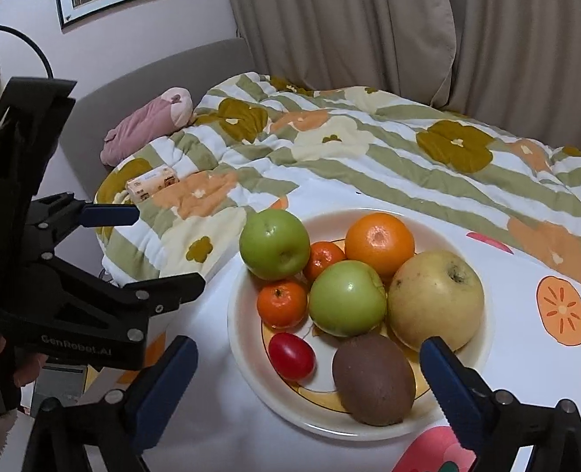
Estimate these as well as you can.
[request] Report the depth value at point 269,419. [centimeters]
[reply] The camera is 15.7 cm from point 269,419.
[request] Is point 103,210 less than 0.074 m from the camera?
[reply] No
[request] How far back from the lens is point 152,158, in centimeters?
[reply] It's about 78.9 cm away.
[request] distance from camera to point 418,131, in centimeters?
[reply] Around 77.7 cm.
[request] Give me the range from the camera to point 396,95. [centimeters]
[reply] Roughly 102.4 cm from the viewpoint.
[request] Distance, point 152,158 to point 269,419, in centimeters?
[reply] About 86.5 cm apart.
